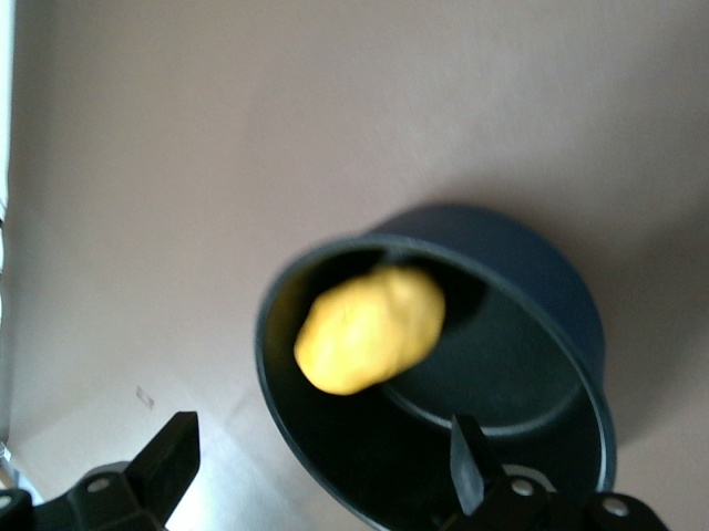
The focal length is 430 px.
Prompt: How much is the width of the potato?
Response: Approx. 5.6 centimetres.

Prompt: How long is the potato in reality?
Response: Approx. 8.6 centimetres.

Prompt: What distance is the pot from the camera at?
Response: Approx. 23.3 centimetres.

